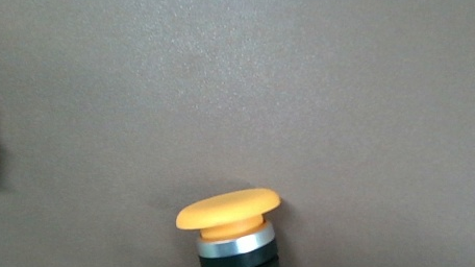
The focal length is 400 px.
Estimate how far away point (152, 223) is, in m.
0.175
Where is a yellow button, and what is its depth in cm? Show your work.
Pixel: (231, 215)
Opposite edges: (178, 228), (278, 204)
Size in pixels = sqrt((278 - 178)^2 + (228 - 204)^2) = 103 px
Real size ≈ 3.7 cm
Depth = focal length * real size / size in pixels = 400 * 3.7 / 103 = 14.4 cm
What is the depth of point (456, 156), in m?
0.162
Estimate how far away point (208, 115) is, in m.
0.169
